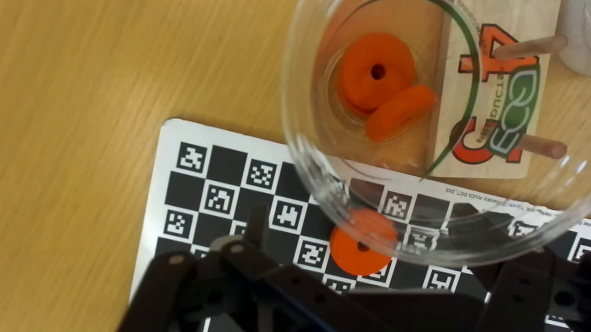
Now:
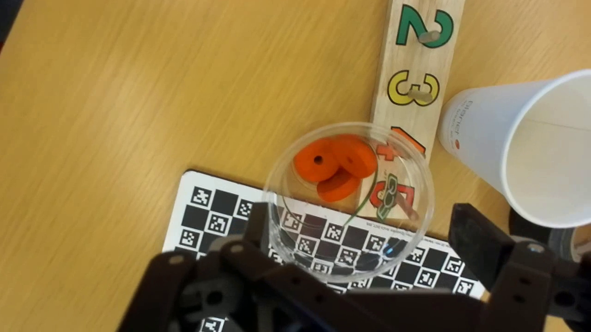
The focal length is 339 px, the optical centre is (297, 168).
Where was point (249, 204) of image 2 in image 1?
[264, 166]
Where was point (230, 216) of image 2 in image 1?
[236, 187]
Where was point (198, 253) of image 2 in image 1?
[193, 246]
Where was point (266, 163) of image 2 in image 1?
[286, 103]
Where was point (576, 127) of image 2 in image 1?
out of view
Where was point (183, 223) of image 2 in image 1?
[168, 200]
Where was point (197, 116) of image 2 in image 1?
[180, 34]
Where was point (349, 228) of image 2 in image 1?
[419, 197]
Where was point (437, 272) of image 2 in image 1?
hidden
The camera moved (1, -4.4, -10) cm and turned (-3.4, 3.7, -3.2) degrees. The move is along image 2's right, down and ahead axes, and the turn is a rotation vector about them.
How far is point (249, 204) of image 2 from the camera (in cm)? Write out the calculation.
Match in image 1: (264, 166)
Lens distortion: small
Corrected for the turn = (264, 166) rotated by (3.4, -3.7, 3.2) degrees = (242, 143)
Disparity in y = 143 - 204 = -61 px
Pixels from centre = 143 - 168 = -25 px
Depth = (focal length * move down - pixels from centre * move ahead) / disparity = (339 * (-4.4) - (-25) * (-10)) / (-61) = (-1491.6 - 250) / (-61) = -1741.6 / (-61) = 28.6 cm
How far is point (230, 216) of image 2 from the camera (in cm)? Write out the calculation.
Match in image 1: (236, 187)
Lens distortion: small
Corrected for the turn = (236, 187) rotated by (3.4, -3.7, 3.2) degrees = (213, 163)
Disparity in y = 163 - 216 = -53 px
Pixels from centre = 163 - 168 = -5 px
Depth = (focal length * move down - pixels from centre * move ahead) / disparity = (339 * (-4.4) - (-5) * (-10)) / (-53) = (-1491.6 - 50) / (-53) = -1541.6 / (-53) = 29.1 cm
